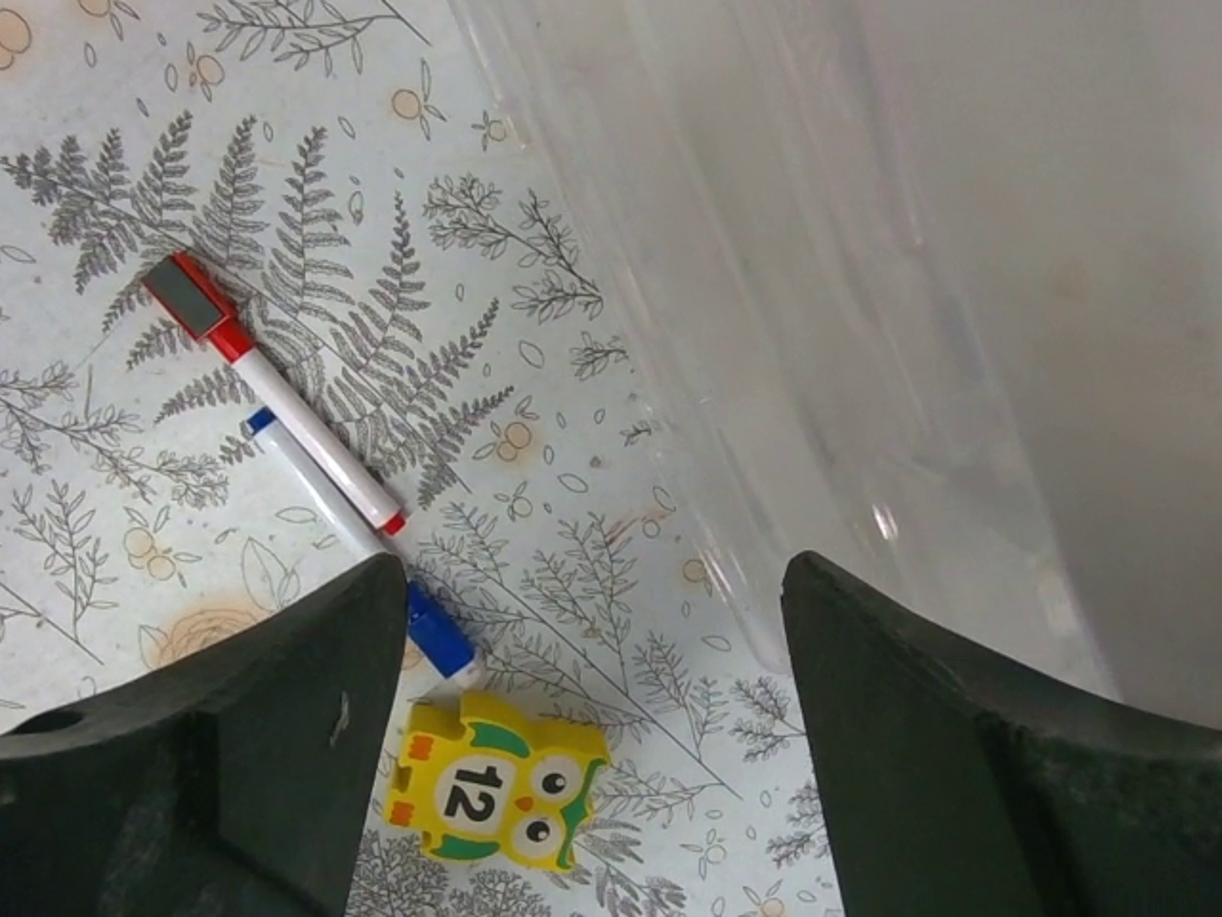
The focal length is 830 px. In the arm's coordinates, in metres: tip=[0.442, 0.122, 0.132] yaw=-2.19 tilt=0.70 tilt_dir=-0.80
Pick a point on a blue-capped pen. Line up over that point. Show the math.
Blue-capped pen: at (445, 648)
Spot straight below the gripper: (539, 449)
Error right in the image ≈ -0.033 m
Error up in the image ≈ -0.063 m
Image right, in the arm's axes = (cos(yaw), sin(yaw)) = (cos(-2.19), sin(-2.19)) = (-0.580, -0.814)
Image up, in the arm's axes = (-sin(yaw), cos(yaw)) = (0.814, -0.580)
Move = error right × image right + error up × image up = -0.033 × (-0.580, -0.814) + (-0.063) × (0.814, -0.580) = (-0.032, 0.063) m
Target = tip + move = (0.442, 0.122) + (-0.032, 0.063) = (0.410, 0.185) m
Distance to move = √((-0.032)² + 0.063²) = 0.071 m
Lined up already (within 0.02 m)? 0.071 ≥ 0.02, so no
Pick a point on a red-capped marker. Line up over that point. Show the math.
Red-capped marker: at (176, 281)
Spot straight below the gripper: (539, 449)
Error right in the image ≈ -0.104 m
Error up in the image ≈ 0.055 m
Image right, in the arm's axes = (cos(yaw), sin(yaw)) = (cos(-2.19), sin(-2.19)) = (-0.580, -0.814)
Image up, in the arm's axes = (-sin(yaw), cos(yaw)) = (0.814, -0.580)
Move = error right × image right + error up × image up = -0.104 × (-0.580, -0.814) + 0.055 × (0.814, -0.580) = (0.105, 0.053) m
Target = tip + move = (0.442, 0.122) + (0.105, 0.053) = (0.547, 0.175) m
Distance to move = √(0.105² + 0.053²) = 0.118 m
Lined up already (within 0.02 m)? 0.118 ≥ 0.02, so no
